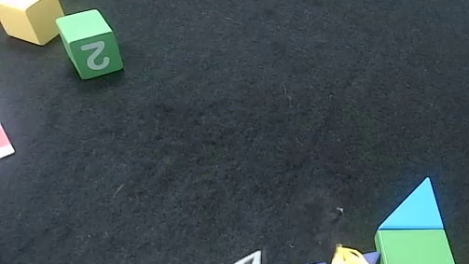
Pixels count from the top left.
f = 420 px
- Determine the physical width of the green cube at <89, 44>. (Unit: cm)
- ~3.1 cm
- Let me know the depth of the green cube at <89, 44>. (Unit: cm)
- ~25.6 cm
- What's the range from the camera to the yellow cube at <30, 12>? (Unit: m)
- ~0.267 m
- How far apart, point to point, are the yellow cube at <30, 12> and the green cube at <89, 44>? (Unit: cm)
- ~5.0 cm
